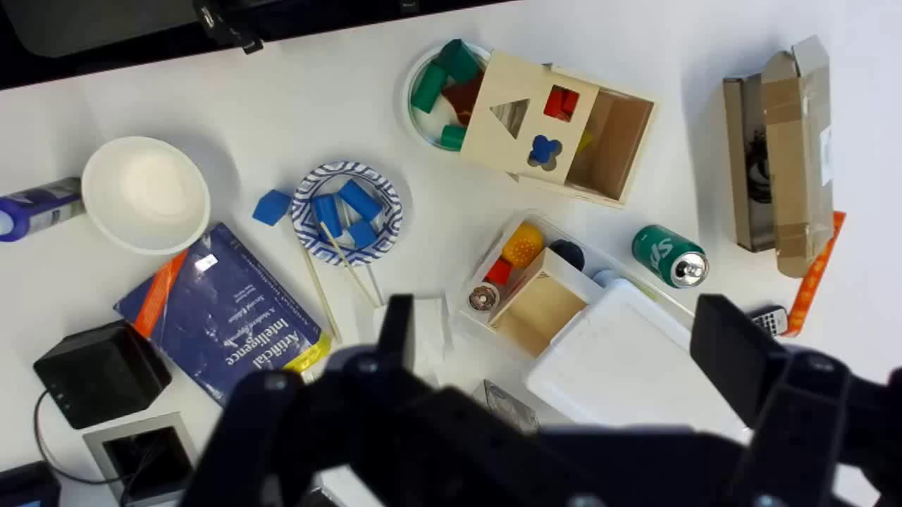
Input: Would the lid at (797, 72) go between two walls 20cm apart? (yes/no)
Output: Yes.
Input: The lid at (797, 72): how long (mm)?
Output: Around 303mm, longest side.
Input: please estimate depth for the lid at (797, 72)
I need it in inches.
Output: Depth: 24.2in.
